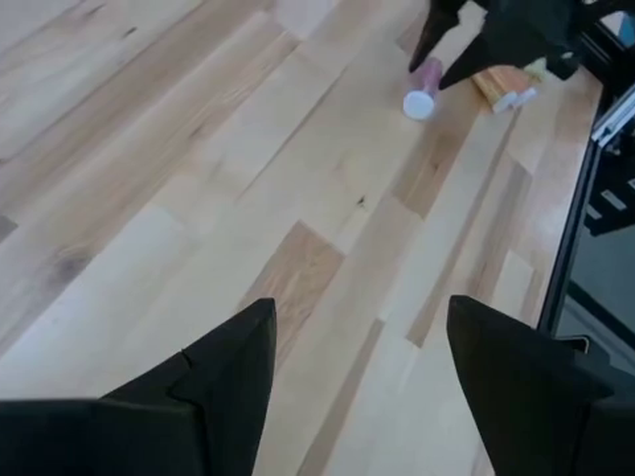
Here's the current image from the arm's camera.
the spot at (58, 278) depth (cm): 25
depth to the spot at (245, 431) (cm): 8
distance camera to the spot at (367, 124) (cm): 38
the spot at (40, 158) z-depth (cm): 27
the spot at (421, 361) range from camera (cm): 32
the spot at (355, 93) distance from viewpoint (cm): 38
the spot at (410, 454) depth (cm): 30
